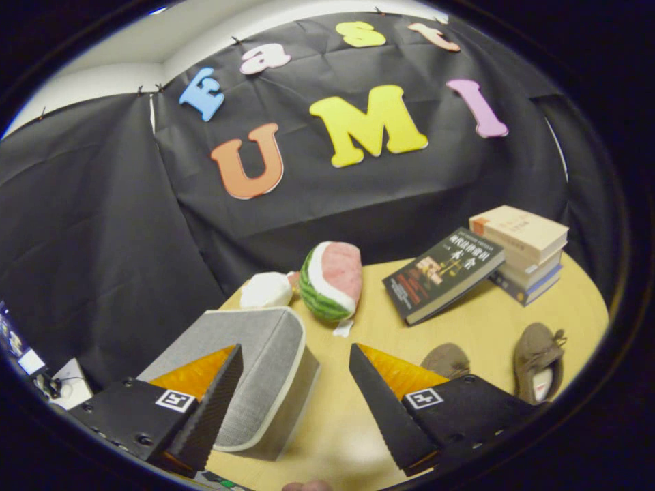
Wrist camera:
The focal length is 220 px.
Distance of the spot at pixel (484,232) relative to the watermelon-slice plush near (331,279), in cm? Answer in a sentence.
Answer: The real-world distance between the watermelon-slice plush near (331,279) and the spot at pixel (484,232) is approximately 42.9 centimetres.
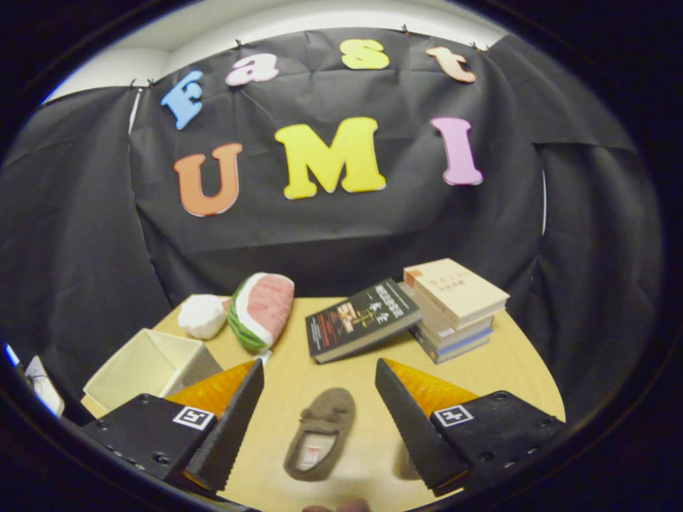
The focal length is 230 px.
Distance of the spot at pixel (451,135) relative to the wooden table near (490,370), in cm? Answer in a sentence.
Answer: The real-world distance between the wooden table near (490,370) and the spot at pixel (451,135) is approximately 85.3 centimetres.
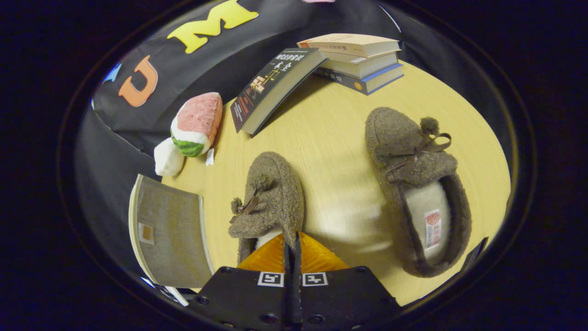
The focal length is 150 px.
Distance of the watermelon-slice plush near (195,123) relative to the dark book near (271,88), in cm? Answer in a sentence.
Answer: The real-world distance between the dark book near (271,88) and the watermelon-slice plush near (195,123) is approximately 22.5 centimetres.
